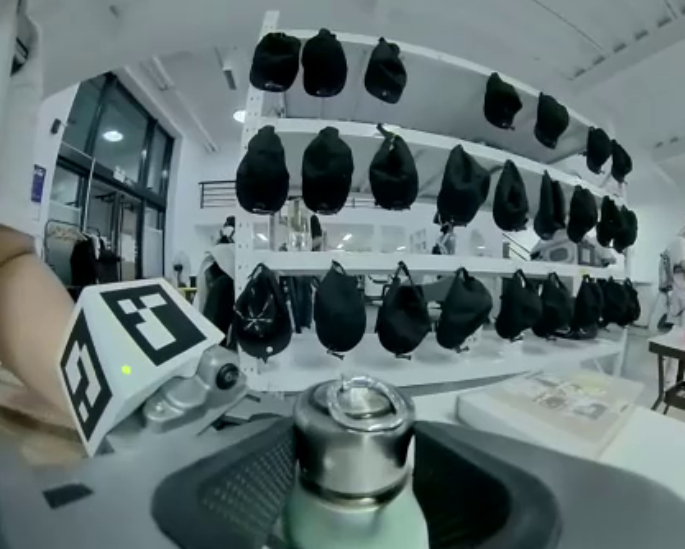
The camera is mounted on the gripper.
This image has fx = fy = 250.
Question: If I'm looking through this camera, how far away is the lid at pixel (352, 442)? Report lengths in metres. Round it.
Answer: 0.09 metres.

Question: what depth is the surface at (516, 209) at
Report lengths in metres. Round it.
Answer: 0.74 metres.

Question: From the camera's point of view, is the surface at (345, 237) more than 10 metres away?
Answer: Nope.

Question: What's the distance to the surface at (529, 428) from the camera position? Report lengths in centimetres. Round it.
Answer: 19 centimetres.

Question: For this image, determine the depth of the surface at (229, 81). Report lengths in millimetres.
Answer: 3839 millimetres.

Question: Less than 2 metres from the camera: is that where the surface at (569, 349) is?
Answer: Yep.

